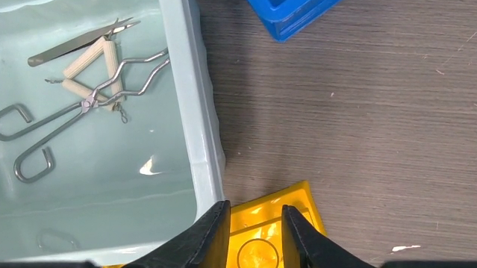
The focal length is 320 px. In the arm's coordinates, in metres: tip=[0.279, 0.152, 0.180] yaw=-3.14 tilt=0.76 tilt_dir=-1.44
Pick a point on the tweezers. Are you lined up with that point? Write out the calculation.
Tweezers: at (85, 39)
Spot straight below the gripper: (277, 168)
Offset right in the picture ≈ -0.183 m
Offset up in the picture ≈ 0.120 m
Picture right, in the arm's axes = (cos(yaw), sin(yaw)) = (cos(-3.14), sin(-3.14)) = (-1.000, -0.002)
Picture up, in the arm's axes = (-sin(yaw), cos(yaw)) = (0.002, -1.000)
Move = offset right * picture right + offset up * picture up = -0.183 * (-1.000, -0.002) + 0.120 * (0.002, -1.000) = (0.183, -0.120) m
Goal = tip + move = (0.279, 0.152) + (0.183, -0.120) = (0.462, 0.032) m
Distance to move = sqrt(0.183^2 + (-0.120)^2) = 0.219 m
Lined up (within 0.02 m)? 0.219 >= 0.02, so no
